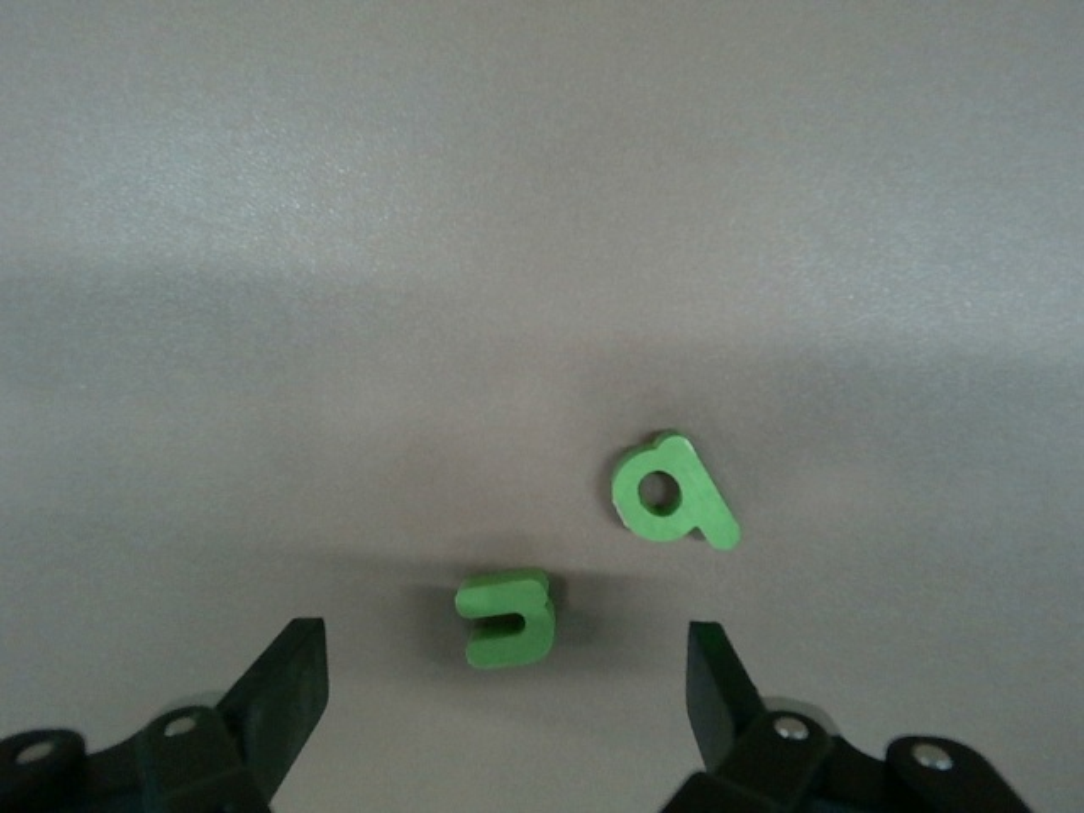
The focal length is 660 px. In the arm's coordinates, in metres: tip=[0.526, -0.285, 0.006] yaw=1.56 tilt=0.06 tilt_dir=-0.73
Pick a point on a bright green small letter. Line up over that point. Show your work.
Bright green small letter: at (698, 507)
Where the gripper would land: (508, 650)
Gap right in the picture ~ 0.048 m
Gap up in the picture ~ 0.039 m
Picture right, in the arm's axes = (cos(yaw), sin(yaw)) = (cos(1.56), sin(1.56)) = (0.011, 1.000)
Picture up, in the arm's axes = (-sin(yaw), cos(yaw)) = (-1.000, 0.011)
Move = gap right * picture right + gap up * picture up = 0.048 * (0.011, 1.000) + 0.039 * (-1.000, 0.011) = (-0.038, 0.048) m
New position = tip + move = (0.526, -0.285) + (-0.038, 0.048) = (0.488, -0.237) m
Distance to move = sqrt((-0.038)**2 + 0.048**2) = 0.061 m
Lined up already (within 0.02 m)? 0.061 >= 0.02, so no
